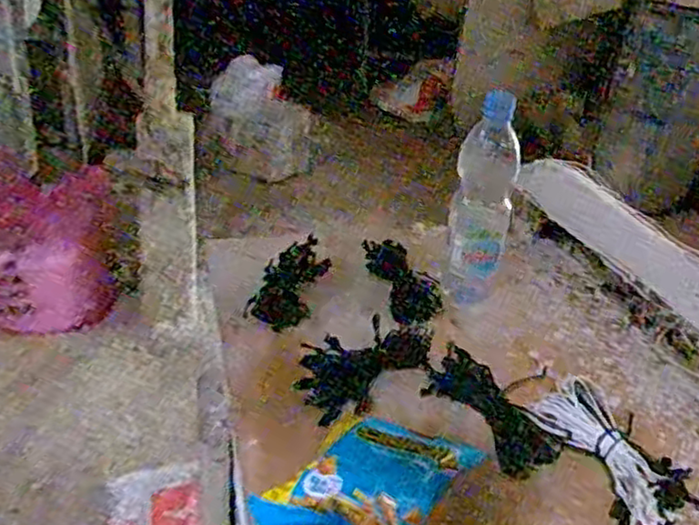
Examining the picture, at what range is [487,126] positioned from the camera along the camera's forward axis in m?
0.682

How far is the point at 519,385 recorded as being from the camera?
609 mm

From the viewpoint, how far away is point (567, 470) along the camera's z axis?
551 mm

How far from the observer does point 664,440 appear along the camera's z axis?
577mm

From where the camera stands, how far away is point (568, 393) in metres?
0.557

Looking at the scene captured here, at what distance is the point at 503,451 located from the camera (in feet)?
1.850

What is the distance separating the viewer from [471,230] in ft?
2.394

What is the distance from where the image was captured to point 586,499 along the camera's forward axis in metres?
0.526

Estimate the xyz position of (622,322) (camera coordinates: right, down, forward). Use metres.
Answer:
(0.331, 0.070, 0.742)

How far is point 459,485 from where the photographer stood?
0.518 m
